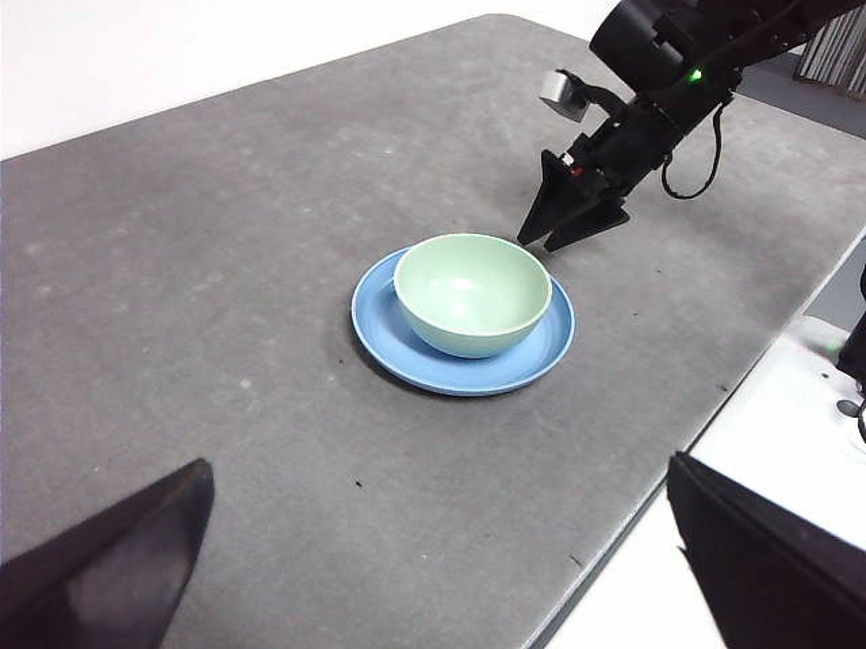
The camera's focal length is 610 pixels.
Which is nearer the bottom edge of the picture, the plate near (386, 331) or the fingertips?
The fingertips.
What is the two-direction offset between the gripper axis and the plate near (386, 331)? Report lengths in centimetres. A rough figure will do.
Left by 5 centimetres, down by 12 centimetres.
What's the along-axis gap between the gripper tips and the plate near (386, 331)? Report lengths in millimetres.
400 millimetres.
